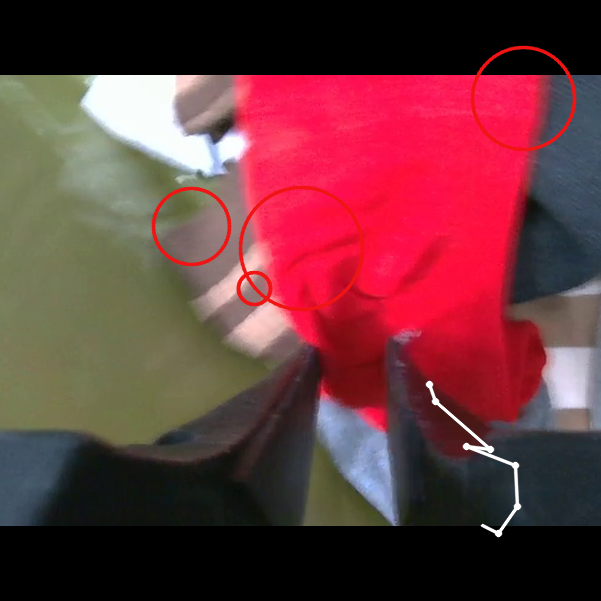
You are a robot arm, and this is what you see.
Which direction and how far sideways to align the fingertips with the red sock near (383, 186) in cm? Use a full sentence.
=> Measured sideways from the fingers, the position of the red sock near (383, 186) is 0.9 cm right.
